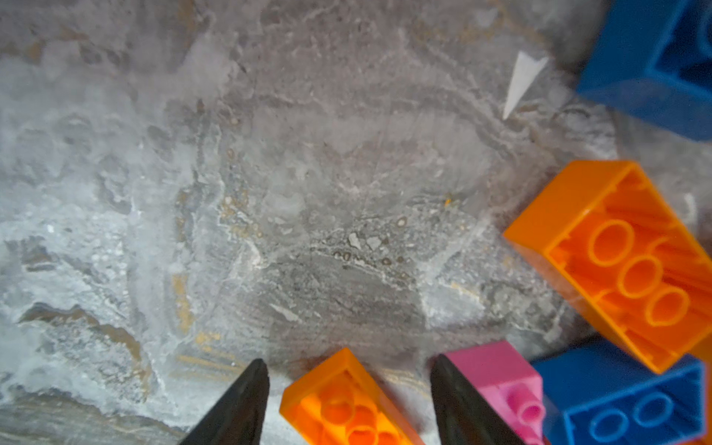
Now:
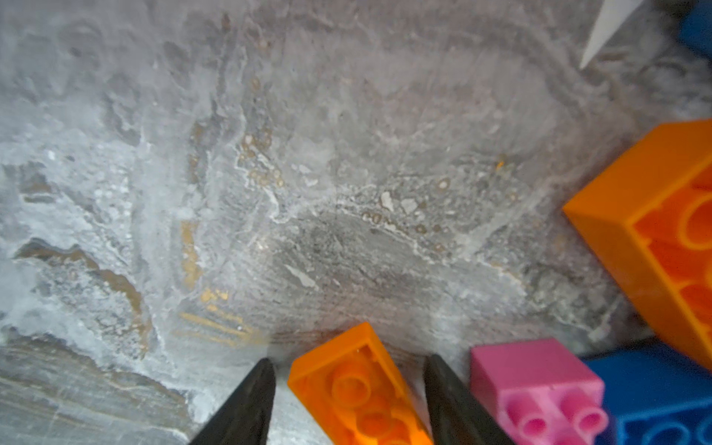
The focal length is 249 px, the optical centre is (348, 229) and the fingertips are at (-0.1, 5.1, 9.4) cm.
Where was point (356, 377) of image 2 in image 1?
[341, 399]
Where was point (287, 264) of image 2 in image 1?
[271, 303]
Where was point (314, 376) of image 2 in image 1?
[303, 401]
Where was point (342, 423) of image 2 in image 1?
[333, 441]
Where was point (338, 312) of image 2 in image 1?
[321, 341]
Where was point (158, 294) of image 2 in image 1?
[156, 341]
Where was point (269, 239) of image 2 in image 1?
[253, 282]
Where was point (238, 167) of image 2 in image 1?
[221, 224]
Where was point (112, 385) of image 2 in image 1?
[117, 430]
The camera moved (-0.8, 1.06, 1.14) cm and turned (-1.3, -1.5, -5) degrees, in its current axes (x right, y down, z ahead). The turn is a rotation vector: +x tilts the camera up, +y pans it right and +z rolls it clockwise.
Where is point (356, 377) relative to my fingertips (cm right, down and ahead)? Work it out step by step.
Match in image 1: (341, 399)
Lens distortion: small, but non-square pixels can throw off triangulation
Depth ≈ 8.3 cm
Right of the camera ≈ 0.3 cm
Down from the camera ≈ 4.6 cm
Offset = (right, down, depth) - fingertips = (0.3, 4.6, 8.3) - (-0.1, 5.1, 9.4) = (0.4, -0.5, -1.1) cm
Between the fingers? yes
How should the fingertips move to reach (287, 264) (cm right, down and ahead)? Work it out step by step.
Match in image 1: (271, 303)
Lens distortion: small, but non-square pixels can throw off triangulation
Depth ≈ 8.6 cm
Right of the camera = (x - centre x) × depth / focal length = (287 - 348) × 8.6 / 249 = -2.1 cm
Down from the camera = (y - centre y) × depth / focal length = (264 - 229) × 8.6 / 249 = 1.2 cm
Offset = (right, down, depth) - fingertips = (-2.1, 1.2, 8.6) - (-0.1, 5.1, 9.4) = (-2.0, -3.9, -0.8) cm
Between the fingers? no
